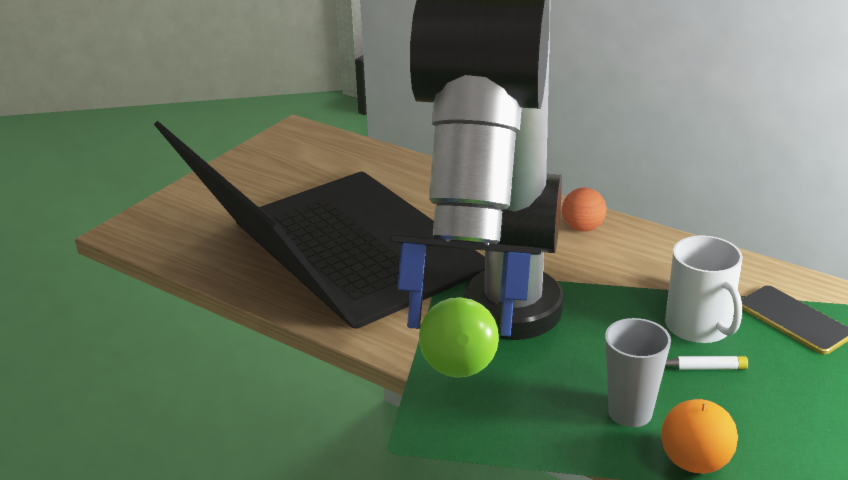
Which has the larger depth value, the ball at <584, 209> or the cup at <634, 372>?
the ball
Find the real distance, not the image one, between the mug at <702, 291> and the laptop at <341, 240>. Answer in m.
about 0.54 metres
Tell me how far into the scene the mug at <702, 291> sits, measured from the camera. Answer in m.
about 1.34 metres
How much distance separates the camera from the surface at <536, 207>? Answer in m.
about 1.31 metres
Is the surface at <640, 369> farther from the camera than the laptop at <341, 240>?
no
is the surface at <168, 282> behind the surface at <356, 129> depth-wise
no
distance camera the surface at <352, 39>
Answer in m.
about 4.00 metres
The surface at <360, 195> — depth? Answer in m.
about 1.71 metres
